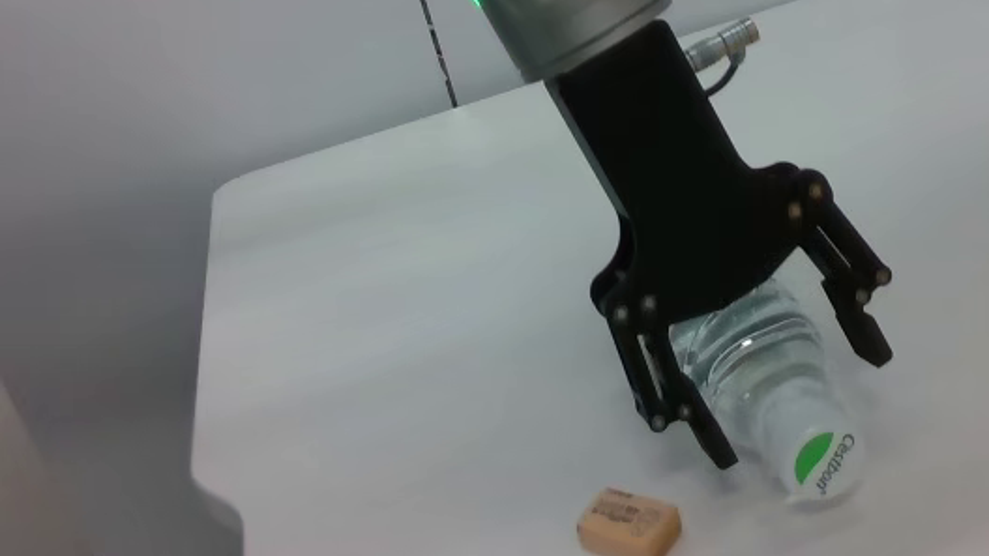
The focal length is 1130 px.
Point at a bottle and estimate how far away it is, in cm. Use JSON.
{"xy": [752, 354], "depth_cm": 42.8}
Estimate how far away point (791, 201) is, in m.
0.393
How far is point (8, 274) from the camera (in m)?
0.868
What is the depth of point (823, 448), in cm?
38.6
